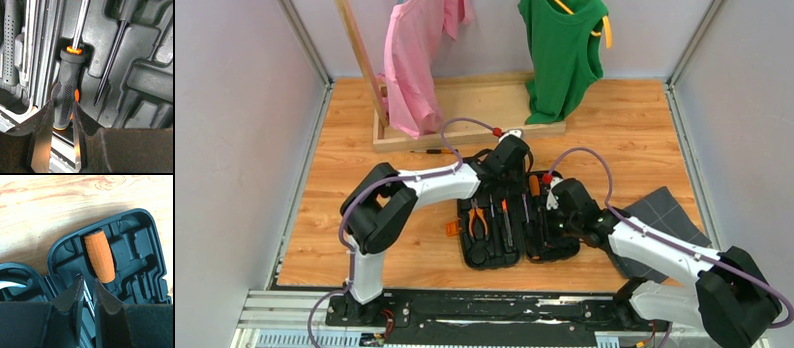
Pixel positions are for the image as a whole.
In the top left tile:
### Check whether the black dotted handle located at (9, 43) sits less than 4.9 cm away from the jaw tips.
nope

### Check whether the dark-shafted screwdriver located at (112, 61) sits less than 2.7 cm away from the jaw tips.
nope

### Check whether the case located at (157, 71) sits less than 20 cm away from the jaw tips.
yep

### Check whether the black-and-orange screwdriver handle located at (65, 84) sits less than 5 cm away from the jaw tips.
yep

